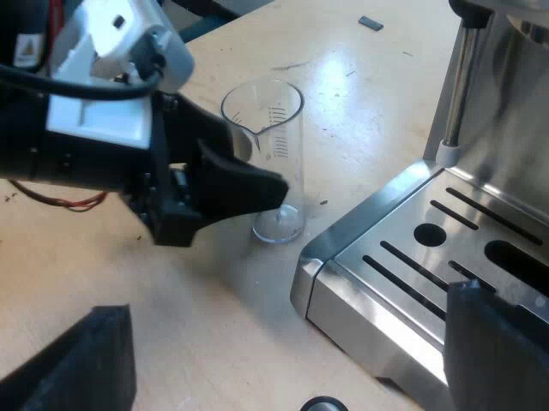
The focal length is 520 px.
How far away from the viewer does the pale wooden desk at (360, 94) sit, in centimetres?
51.6 centimetres
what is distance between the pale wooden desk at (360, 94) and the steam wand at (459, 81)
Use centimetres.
23.5 centimetres
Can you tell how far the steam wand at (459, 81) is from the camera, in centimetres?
28.7 centimetres
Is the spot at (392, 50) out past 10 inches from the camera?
Yes
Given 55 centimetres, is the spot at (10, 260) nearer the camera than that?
Yes
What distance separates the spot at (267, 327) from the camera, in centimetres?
34.7 centimetres
